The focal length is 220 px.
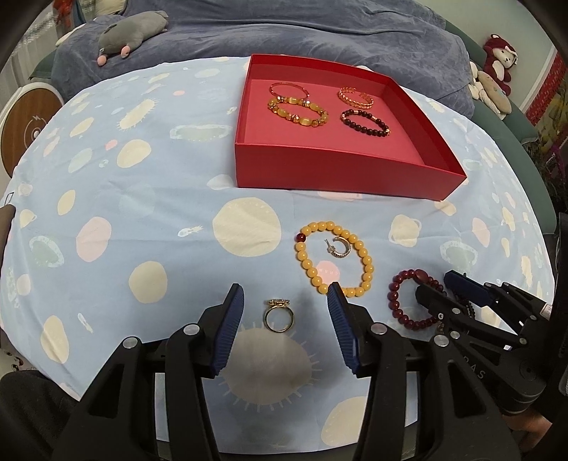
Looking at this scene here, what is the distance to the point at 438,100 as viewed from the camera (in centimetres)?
73.9

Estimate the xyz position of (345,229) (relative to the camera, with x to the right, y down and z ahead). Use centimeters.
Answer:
(5.0, -0.1, 17.6)

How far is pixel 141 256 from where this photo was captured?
146 millimetres

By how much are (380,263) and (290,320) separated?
0.09 meters

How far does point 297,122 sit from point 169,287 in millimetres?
221

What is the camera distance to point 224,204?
17.6cm

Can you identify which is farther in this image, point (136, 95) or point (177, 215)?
point (136, 95)

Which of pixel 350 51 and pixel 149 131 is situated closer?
pixel 149 131

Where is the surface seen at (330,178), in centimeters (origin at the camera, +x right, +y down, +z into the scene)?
(3.9, -4.4, 17.8)

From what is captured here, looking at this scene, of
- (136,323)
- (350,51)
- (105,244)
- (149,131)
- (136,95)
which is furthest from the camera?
(350,51)

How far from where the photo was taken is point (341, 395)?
11.8cm

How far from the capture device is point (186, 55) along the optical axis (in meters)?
0.58

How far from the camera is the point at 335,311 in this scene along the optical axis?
105mm

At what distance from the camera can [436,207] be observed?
0.682 feet

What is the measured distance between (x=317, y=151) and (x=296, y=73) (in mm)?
238

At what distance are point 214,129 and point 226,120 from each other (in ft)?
0.07

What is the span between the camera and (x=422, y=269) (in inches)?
6.77

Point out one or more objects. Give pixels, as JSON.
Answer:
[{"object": "dark red bracelet", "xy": [399, 301]}]
